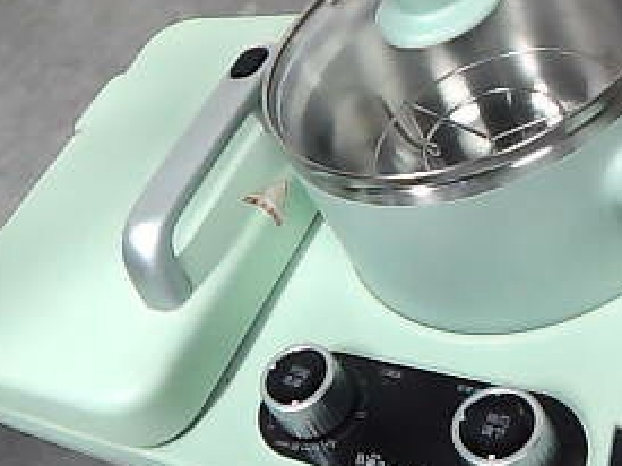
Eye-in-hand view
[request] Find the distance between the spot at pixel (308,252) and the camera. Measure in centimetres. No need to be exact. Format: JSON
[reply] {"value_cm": 47}
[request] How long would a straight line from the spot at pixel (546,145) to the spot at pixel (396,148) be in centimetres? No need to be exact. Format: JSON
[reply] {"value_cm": 8}
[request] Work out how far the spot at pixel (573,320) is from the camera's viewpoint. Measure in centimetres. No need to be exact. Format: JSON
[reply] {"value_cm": 39}
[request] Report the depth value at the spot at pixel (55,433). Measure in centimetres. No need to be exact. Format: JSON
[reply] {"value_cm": 47}
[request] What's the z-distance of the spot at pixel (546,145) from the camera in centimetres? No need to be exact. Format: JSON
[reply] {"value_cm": 34}
